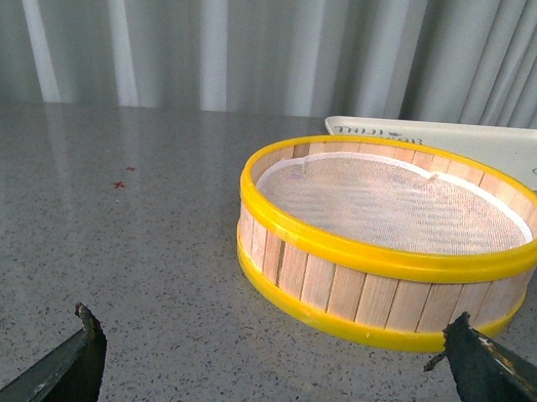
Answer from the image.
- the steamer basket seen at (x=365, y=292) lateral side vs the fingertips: Right.
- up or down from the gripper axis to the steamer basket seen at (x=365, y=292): Down.
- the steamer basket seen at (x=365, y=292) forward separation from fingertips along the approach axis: 11.5 cm.
